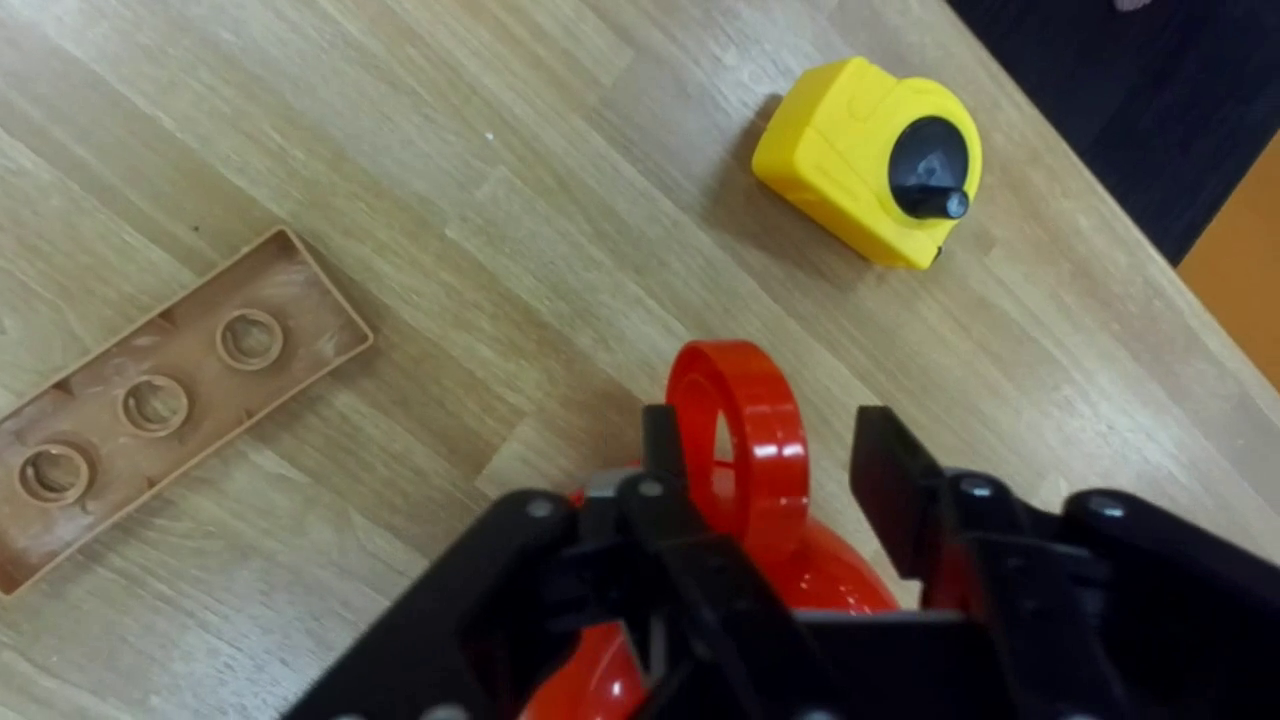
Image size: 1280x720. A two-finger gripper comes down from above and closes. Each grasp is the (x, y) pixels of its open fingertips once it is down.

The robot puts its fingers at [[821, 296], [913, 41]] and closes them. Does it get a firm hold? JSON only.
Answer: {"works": true}

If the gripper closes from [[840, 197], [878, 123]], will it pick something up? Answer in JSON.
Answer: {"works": false, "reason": "too_narrow"}

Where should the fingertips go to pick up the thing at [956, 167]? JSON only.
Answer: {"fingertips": [[809, 259], [908, 61]]}

